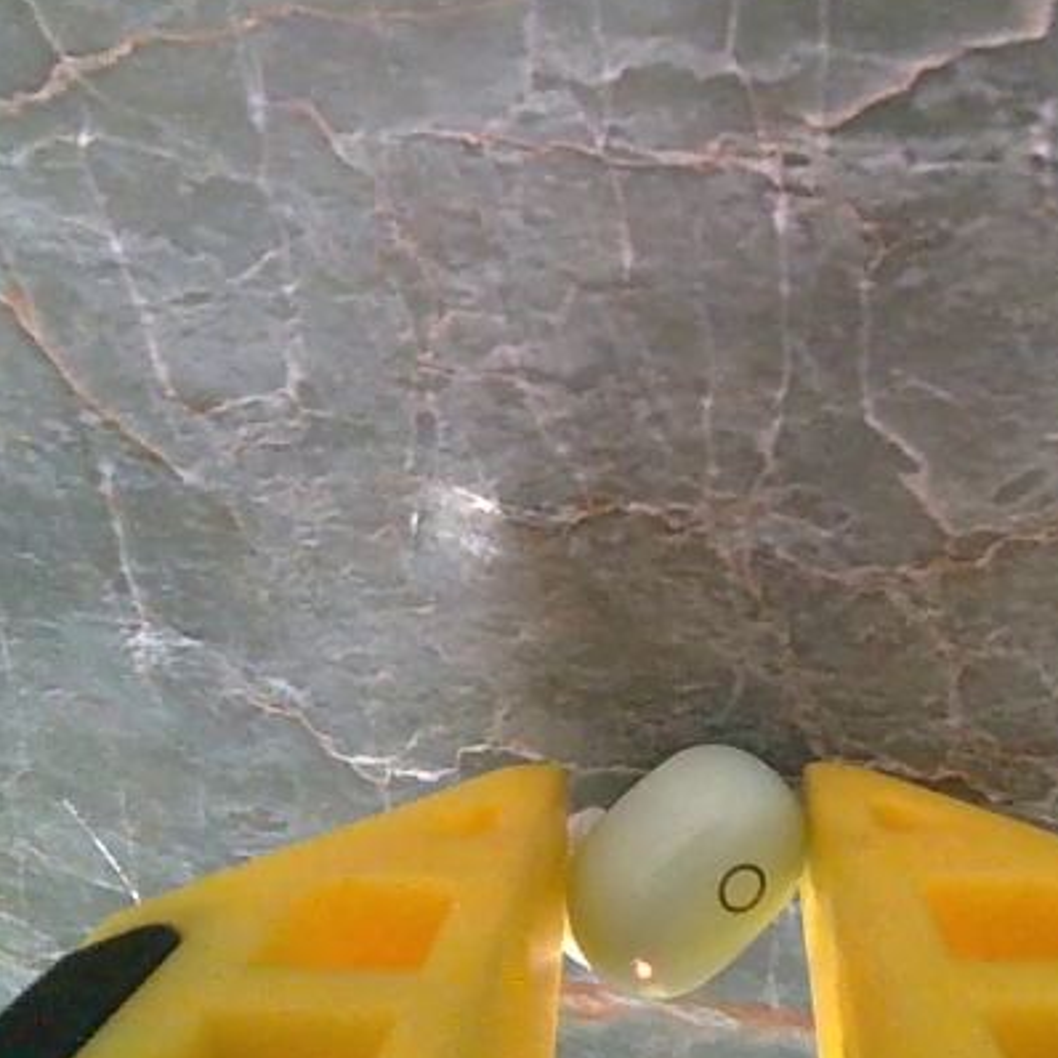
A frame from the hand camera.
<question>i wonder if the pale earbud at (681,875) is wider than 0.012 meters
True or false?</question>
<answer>True.</answer>
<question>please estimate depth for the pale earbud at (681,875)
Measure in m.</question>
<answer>About 0.085 meters.</answer>
